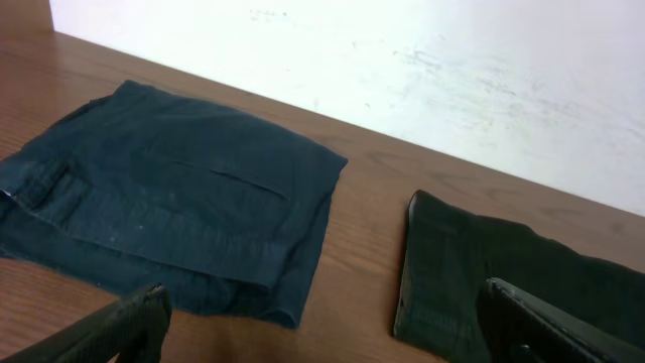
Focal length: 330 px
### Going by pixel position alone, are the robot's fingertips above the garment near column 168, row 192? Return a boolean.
false

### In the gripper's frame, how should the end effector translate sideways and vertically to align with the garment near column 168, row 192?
12.9 cm left; 5.4 cm down

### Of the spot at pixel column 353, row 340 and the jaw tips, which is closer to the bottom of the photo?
the spot at pixel column 353, row 340

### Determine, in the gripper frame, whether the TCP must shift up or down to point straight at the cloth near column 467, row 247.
down

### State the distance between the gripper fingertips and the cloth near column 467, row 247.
31.1 cm

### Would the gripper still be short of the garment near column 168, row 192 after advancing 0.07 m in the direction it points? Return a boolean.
true

